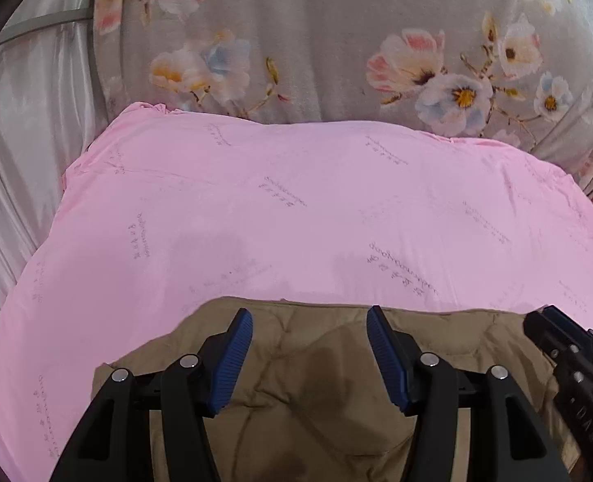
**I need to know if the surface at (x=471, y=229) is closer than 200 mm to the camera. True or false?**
False.

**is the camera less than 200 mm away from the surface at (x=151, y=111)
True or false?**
False.

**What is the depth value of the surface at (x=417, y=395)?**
It's about 59 mm away.

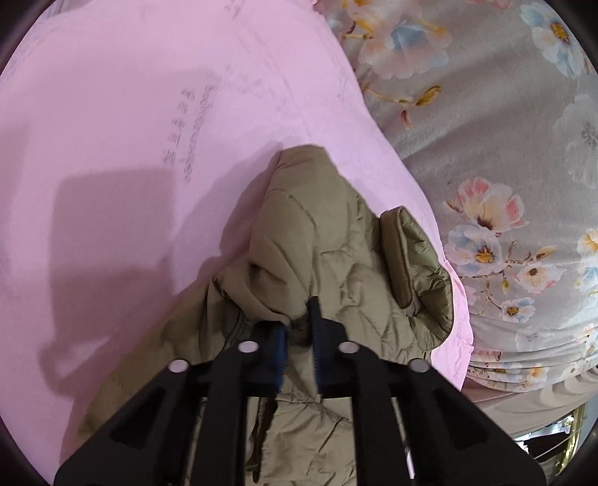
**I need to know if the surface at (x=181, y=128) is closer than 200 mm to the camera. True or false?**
True.

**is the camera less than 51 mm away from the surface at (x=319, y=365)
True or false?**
False.

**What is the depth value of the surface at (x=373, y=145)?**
It's about 380 mm away.

